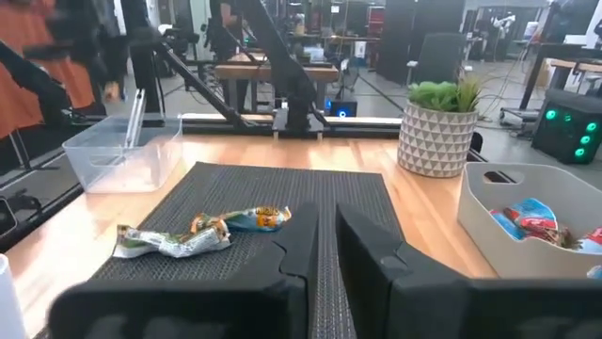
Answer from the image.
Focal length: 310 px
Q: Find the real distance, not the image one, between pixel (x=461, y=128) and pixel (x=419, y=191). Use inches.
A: Best guess: 5.2 in.
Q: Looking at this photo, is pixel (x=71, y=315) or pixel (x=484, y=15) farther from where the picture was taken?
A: Pixel (x=484, y=15) is the farther one.
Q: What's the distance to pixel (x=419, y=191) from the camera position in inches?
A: Roughly 20.6 in.
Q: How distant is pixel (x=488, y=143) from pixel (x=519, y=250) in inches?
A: Roughly 141.0 in in a straight line.
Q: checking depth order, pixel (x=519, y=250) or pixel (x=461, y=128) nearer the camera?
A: Going with pixel (x=519, y=250).
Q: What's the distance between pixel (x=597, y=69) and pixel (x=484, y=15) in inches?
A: It comes to 65.0 in.
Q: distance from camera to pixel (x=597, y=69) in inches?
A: The camera is 112.6 in from pixel (x=597, y=69).
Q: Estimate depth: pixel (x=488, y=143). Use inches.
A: 131.6 in, roughly.
